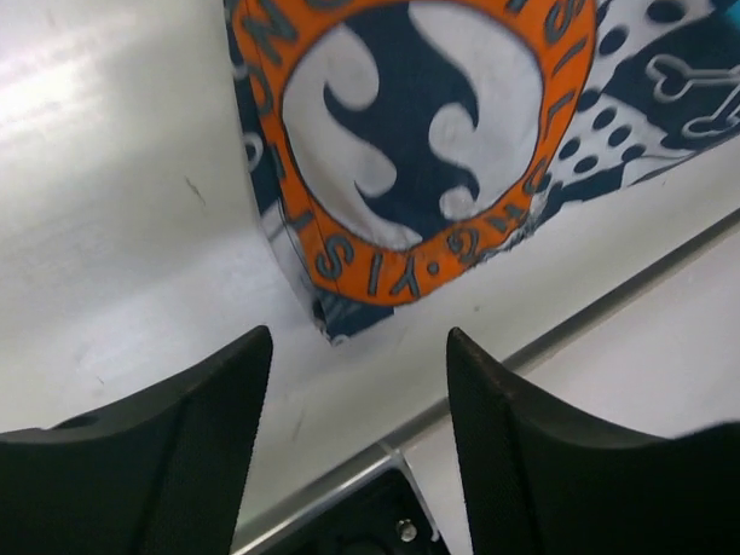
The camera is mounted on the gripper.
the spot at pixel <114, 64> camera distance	0.161 m
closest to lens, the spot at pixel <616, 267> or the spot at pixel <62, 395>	the spot at pixel <62, 395>
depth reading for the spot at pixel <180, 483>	0.080 m
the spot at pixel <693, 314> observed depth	0.347 m
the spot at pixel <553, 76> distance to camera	0.175 m
